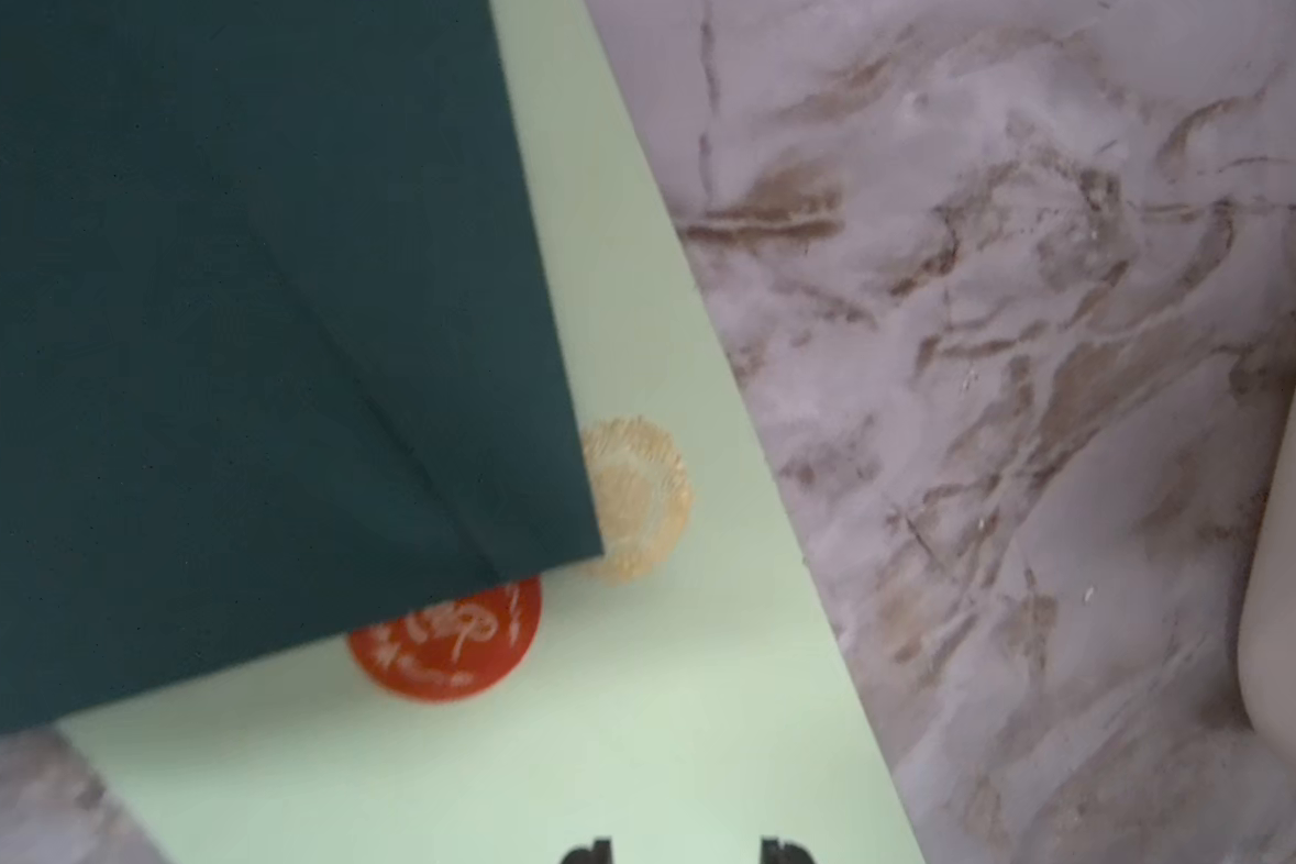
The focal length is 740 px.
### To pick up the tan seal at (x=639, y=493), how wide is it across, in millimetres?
I'd say 17 millimetres.

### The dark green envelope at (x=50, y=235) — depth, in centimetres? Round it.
It's about 9 centimetres away.

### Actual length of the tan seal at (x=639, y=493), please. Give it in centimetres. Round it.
About 3 centimetres.

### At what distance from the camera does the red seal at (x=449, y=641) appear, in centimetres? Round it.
It's roughly 12 centimetres from the lens.

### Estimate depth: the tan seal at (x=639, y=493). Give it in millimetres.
About 127 millimetres.

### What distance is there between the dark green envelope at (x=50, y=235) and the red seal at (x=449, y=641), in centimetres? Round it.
Roughly 7 centimetres.

